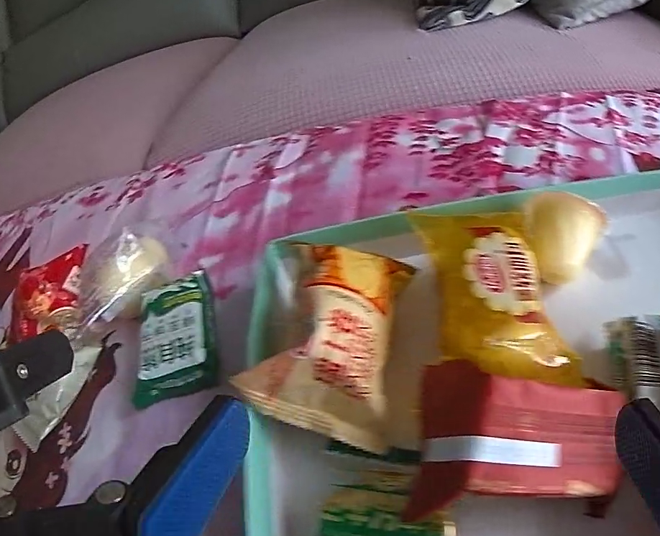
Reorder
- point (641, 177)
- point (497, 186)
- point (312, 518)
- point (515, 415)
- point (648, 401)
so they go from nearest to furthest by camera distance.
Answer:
point (648, 401) < point (515, 415) < point (312, 518) < point (641, 177) < point (497, 186)

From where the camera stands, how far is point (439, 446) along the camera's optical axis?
0.433 feet

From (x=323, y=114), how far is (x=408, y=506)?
35.3cm

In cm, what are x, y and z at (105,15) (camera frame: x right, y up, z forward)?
(-56.8, 57.7, 82.7)

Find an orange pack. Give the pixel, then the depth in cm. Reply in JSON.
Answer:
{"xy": [346, 338], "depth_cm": 16.7}

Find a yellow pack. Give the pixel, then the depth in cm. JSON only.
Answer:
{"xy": [497, 299], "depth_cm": 15.9}

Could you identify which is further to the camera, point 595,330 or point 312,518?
point 595,330

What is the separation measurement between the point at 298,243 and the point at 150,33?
89.9cm

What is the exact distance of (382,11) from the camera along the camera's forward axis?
0.554 metres

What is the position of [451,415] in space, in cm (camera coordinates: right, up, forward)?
(3.8, -4.9, 13.5)

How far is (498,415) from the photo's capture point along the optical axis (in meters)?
0.126

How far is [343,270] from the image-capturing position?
0.626 feet

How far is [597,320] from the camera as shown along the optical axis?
184 mm

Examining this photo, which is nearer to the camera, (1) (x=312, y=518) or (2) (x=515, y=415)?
(2) (x=515, y=415)

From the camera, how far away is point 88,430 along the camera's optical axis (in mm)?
221

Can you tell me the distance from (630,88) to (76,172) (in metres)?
0.654

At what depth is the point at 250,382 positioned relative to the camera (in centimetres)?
17.0

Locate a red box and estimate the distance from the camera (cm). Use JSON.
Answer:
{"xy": [522, 435], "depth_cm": 12.3}

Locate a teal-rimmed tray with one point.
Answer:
(264, 353)

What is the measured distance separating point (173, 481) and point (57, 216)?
16.60 inches

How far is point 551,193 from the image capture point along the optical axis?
0.196 metres
